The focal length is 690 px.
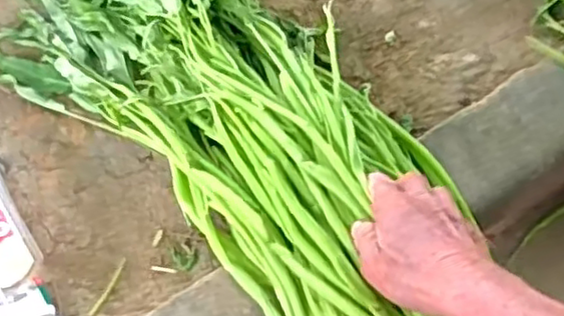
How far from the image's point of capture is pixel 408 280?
0.405 m

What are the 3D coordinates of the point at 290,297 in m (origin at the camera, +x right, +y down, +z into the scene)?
(0.005, 0.104, 0.515)

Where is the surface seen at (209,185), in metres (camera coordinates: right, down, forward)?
(-0.058, 0.022, 0.548)

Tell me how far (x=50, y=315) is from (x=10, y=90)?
0.763ft

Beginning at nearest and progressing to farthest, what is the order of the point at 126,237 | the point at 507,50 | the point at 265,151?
the point at 265,151, the point at 126,237, the point at 507,50

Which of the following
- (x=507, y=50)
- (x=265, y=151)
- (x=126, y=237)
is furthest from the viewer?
(x=507, y=50)

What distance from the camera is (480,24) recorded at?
0.701 m

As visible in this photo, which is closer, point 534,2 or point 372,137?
point 372,137

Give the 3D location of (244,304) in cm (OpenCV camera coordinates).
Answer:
(-3.0, 11.4, 53.5)

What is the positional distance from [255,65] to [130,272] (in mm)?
218

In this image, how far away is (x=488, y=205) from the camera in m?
0.599

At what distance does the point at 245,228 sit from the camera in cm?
53.2

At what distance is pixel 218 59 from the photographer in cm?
58.4

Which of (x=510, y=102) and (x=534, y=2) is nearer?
(x=510, y=102)

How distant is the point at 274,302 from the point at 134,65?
257 millimetres

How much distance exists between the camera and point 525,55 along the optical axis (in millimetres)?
680

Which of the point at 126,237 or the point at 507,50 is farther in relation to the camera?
the point at 507,50

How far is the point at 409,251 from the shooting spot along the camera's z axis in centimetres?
41.2

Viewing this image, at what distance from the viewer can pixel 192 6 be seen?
1.958 feet

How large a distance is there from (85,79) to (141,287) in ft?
0.652

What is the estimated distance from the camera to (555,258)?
2.230 ft

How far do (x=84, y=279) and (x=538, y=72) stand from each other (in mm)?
438

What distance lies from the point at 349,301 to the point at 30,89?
0.363 meters
